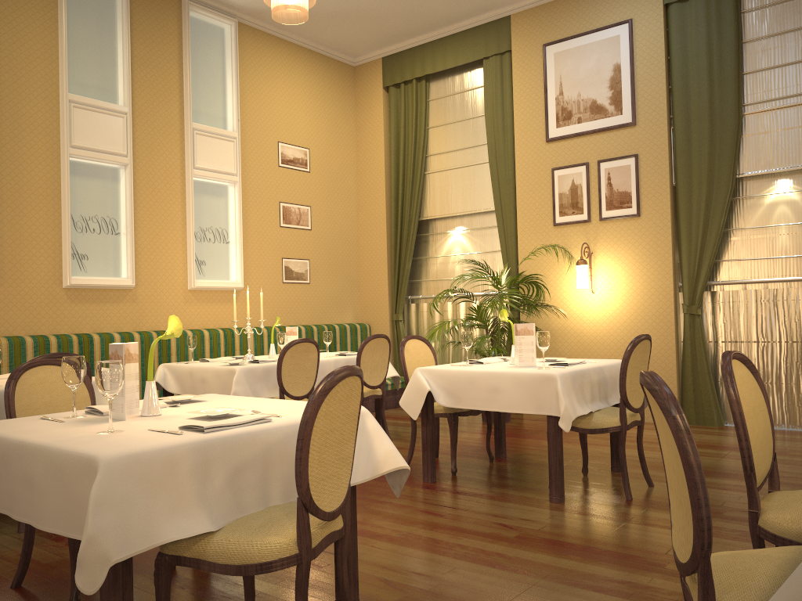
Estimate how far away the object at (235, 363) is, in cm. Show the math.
Edge pixels: (222, 363), (249, 363)
Physical size: about 20.3 cm
Size in pixels = 249 - 222 = 27 px
Focal length: about 690 px
Distance = focal length * physical size / size in pixels = 690 * 20.3 / 27 = 518.8 cm
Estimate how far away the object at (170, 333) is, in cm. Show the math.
Edge pixels: (172, 315), (146, 416)
Physical size: about 39.2 cm
Size in pixels = sqrt((172 - 146)^2 + (416 - 315)^2) = 104 px
Distance = focal length * physical size / size in pixels = 690 * 39.2 / 104 = 260.1 cm
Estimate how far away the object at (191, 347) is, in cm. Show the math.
Edge pixels: (191, 333), (191, 362)
Physical size: about 24.7 cm
Size in pixels = 362 - 333 = 29 px
Distance = focal length * physical size / size in pixels = 690 * 24.7 / 29 = 587.7 cm
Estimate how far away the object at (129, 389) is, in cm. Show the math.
Edge pixels: (123, 342), (126, 418)
Physical size: about 28.1 cm
Size in pixels = sqrt((126 - 123)^2 + (418 - 342)^2) = 76 px
Distance = focal length * physical size / size in pixels = 690 * 28.1 / 76 = 255.1 cm
